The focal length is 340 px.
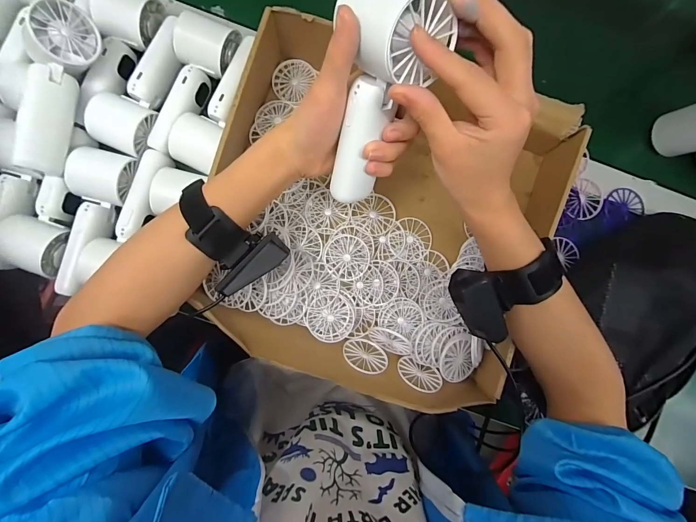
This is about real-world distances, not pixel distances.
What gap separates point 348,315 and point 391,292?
0.056m

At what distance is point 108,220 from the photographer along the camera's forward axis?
14.46 inches

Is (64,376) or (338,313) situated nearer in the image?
(64,376)

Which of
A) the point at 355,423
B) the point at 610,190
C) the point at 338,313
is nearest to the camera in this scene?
the point at 355,423

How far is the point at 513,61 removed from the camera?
0.658 ft

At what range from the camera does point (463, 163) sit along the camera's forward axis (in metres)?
0.233

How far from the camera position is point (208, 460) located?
33.8 cm

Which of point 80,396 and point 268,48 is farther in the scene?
point 268,48

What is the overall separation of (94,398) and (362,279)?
0.822 ft

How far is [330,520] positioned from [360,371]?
13.8 centimetres

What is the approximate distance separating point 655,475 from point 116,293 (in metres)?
0.421

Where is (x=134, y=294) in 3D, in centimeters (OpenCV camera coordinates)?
(-16.6, 2.6, 26.8)

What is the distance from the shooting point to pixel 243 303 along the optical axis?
14.81 inches

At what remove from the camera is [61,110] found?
0.335m

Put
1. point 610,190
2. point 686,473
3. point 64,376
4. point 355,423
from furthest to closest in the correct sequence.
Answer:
point 686,473, point 610,190, point 355,423, point 64,376

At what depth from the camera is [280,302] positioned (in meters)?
0.374

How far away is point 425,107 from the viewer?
21.7 centimetres

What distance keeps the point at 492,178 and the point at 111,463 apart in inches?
11.95

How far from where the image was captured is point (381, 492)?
0.885ft

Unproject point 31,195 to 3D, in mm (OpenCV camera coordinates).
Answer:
(-333, -69, 362)

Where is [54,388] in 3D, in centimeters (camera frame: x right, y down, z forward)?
(-17.0, 7.4, 20.0)

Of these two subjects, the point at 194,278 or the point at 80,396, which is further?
the point at 194,278

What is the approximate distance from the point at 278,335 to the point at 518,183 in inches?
13.76
